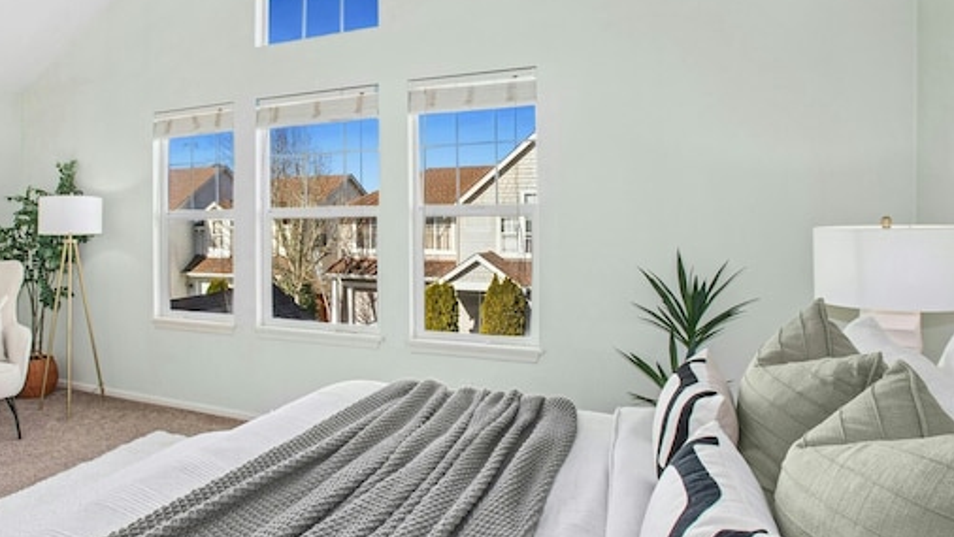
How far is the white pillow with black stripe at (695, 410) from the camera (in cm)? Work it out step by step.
Opposite edges: (651, 438), (734, 402)
True size ≈ 19.6 cm
Size in pixels = sqrt((734 - 651)^2 + (438 - 402)^2) = 90 px
Focal length ≈ 670 px
Depth = focal length * true size / size in pixels = 670 * 19.6 / 90 = 145.9 cm
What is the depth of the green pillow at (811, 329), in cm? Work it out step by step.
Opposite edges: (752, 364), (857, 350)
True size ≈ 22.2 cm
Size in pixels = sqrt((857 - 752)^2 + (364 - 350)^2) = 106 px
Depth = focal length * true size / size in pixels = 670 * 22.2 / 106 = 140.3 cm
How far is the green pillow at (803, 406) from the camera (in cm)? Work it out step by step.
Opposite edges: (880, 357), (762, 489)
True size ≈ 31.5 cm
Size in pixels = sqrt((880 - 762)^2 + (489 - 357)^2) = 177 px
Depth = focal length * true size / size in pixels = 670 * 31.5 / 177 = 119.2 cm
